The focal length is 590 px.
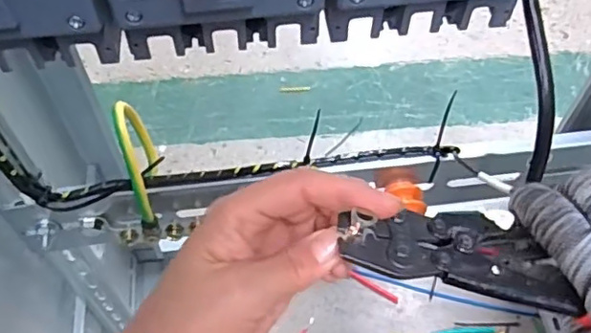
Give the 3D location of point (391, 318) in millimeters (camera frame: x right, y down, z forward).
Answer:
(134, 211, 826)

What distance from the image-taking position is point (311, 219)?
31.3 cm

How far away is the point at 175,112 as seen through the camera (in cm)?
102.6

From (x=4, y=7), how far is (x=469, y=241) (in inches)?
8.71

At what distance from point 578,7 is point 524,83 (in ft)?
0.757

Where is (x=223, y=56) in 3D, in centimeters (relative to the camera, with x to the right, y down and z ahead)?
(-13.1, -19.9, 107.6)

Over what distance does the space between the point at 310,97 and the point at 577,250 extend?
78.2 cm

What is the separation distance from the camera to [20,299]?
1.500ft

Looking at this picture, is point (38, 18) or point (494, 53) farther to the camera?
point (494, 53)

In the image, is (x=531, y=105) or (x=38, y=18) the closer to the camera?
(x=38, y=18)

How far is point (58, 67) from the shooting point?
1.901 ft

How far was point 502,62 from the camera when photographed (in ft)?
3.545

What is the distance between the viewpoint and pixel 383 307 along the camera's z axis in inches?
32.83

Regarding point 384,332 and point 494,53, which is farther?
point 494,53

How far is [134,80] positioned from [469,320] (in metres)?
0.692

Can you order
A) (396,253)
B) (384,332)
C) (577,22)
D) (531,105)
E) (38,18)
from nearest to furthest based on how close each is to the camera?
(38,18)
(396,253)
(384,332)
(531,105)
(577,22)

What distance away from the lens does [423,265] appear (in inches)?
11.06

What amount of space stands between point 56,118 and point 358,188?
42.9cm

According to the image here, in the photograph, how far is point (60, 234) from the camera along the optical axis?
17.52 inches

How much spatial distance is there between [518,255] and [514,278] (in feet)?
0.062

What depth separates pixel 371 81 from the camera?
1.053 m

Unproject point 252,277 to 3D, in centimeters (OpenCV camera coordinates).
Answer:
(-1.9, 4.9, 26.5)

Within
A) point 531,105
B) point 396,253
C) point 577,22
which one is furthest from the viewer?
point 577,22
